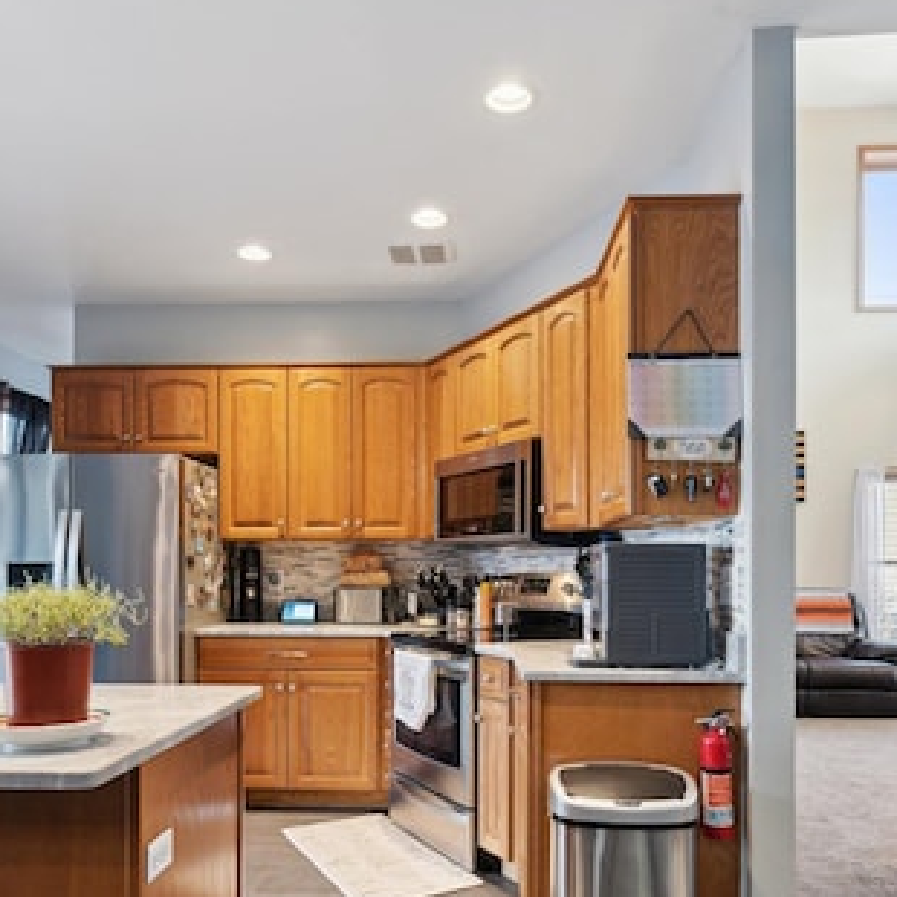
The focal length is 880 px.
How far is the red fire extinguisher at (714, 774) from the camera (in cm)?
255.9
